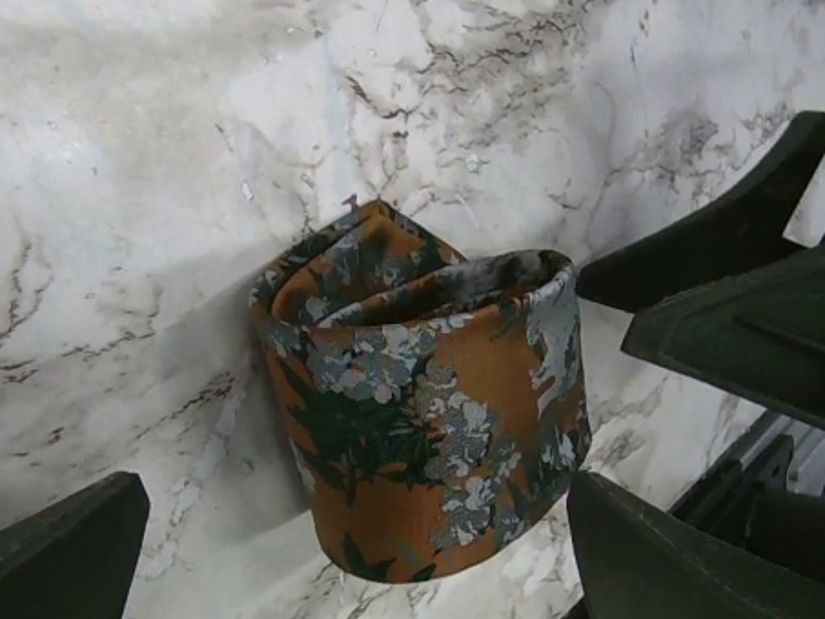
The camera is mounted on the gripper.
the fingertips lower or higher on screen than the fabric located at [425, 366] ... lower
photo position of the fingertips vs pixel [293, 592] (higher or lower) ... higher
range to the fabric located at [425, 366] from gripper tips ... 3.4 cm
